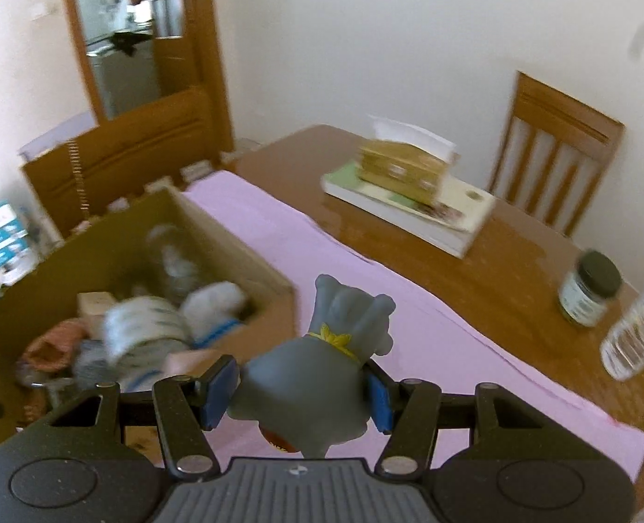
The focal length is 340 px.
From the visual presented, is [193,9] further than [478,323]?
Yes

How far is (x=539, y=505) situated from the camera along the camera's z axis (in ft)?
0.126

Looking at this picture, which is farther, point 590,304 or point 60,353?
point 590,304

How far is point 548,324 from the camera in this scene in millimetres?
369

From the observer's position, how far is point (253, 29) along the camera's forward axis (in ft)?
5.119

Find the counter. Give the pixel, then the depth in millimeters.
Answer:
(519, 254), 457 millimeters

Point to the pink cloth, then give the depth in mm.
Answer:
(426,337), 354 mm

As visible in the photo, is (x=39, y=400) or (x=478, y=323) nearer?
(x=39, y=400)

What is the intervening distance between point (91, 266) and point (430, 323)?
1.279 feet

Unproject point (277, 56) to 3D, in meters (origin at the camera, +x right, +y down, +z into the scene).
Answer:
(-0.215, -1.078, 1.579)

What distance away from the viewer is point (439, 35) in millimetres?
999

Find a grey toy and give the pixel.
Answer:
(315, 374)

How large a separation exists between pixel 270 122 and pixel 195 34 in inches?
30.43

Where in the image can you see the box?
[236,244]

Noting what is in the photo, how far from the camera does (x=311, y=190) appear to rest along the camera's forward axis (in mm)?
551

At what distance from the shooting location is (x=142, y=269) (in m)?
0.396

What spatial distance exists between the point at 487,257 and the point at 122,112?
281.4cm

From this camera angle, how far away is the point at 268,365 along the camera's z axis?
122 mm

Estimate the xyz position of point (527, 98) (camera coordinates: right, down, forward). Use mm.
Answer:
(665, -530, 883)

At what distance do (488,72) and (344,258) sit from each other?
99.9cm

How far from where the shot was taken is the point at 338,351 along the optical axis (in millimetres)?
123
